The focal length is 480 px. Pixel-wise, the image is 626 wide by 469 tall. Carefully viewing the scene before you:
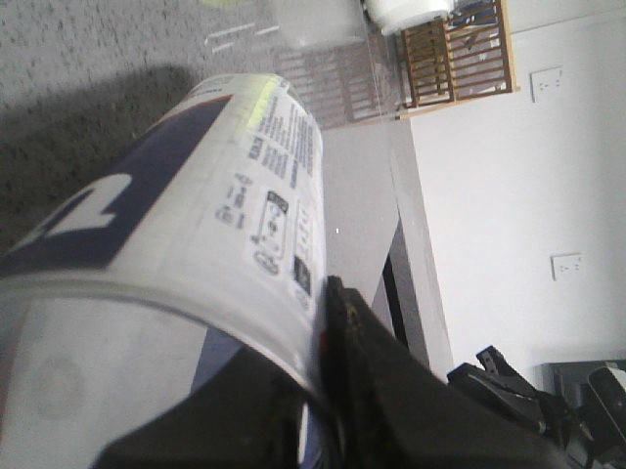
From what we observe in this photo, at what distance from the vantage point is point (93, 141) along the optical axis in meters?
0.194

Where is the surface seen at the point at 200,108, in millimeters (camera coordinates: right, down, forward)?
(-38, -35, 161)

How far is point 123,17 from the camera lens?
0.730 ft

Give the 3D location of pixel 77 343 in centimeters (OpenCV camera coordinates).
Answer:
(-8.0, 4.4, 16.4)

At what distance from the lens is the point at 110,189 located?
0.362 ft

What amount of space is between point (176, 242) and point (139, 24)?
181mm

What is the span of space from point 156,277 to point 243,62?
0.937ft

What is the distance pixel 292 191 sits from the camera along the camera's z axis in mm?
136

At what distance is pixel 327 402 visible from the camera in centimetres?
9.0

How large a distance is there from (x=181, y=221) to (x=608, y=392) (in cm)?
41.3

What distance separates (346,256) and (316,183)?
14.63 inches

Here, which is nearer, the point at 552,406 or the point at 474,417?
the point at 474,417

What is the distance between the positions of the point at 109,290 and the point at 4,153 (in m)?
0.106

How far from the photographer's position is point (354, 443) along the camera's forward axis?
77 mm

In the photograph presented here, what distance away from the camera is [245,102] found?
170mm

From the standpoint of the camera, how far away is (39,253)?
0.088 metres

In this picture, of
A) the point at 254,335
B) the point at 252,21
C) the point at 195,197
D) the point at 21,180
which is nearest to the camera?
the point at 254,335

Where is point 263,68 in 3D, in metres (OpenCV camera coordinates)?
(-0.039, -0.113, 0.376)

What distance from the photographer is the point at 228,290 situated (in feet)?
0.290

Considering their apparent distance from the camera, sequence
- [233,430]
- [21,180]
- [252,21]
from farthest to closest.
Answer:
[252,21] > [21,180] > [233,430]

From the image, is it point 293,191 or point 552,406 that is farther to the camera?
point 552,406

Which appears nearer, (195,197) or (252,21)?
(195,197)

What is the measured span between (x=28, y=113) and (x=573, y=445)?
0.417 metres
